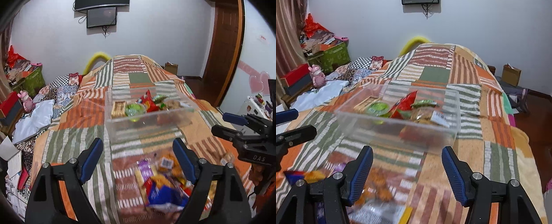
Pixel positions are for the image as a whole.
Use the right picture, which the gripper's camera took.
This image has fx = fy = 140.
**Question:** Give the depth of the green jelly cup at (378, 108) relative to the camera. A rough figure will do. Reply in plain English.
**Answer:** The camera sees the green jelly cup at (378, 108) at a depth of 30 cm.

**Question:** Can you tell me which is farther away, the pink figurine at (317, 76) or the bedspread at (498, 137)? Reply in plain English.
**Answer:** Seen from the camera, of the pink figurine at (317, 76) and the bedspread at (498, 137) the further one is the pink figurine.

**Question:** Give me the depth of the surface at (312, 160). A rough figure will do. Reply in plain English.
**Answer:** The camera is separated from the surface at (312, 160) by 25 cm.

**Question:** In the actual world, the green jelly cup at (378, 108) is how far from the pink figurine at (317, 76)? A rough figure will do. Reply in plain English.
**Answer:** The green jelly cup at (378, 108) and the pink figurine at (317, 76) sit about 99 cm from each other.

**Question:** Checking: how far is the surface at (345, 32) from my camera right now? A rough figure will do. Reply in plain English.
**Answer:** The camera is separated from the surface at (345, 32) by 149 cm.

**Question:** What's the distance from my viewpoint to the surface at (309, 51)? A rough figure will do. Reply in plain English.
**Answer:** The distance from the camera to the surface at (309, 51) is 123 cm.

